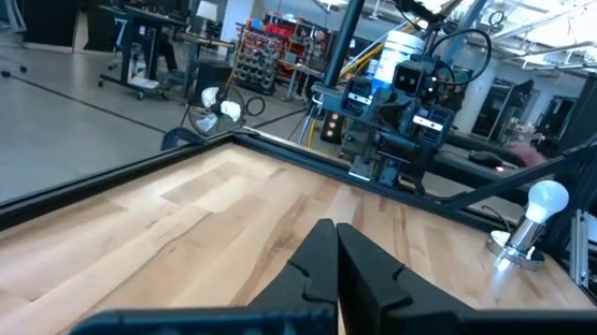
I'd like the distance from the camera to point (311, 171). around 0.5 m
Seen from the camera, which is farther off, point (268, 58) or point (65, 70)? point (268, 58)
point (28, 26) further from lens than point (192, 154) yes
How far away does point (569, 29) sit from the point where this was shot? around 3.0 m
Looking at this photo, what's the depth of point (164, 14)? around 3.6 m
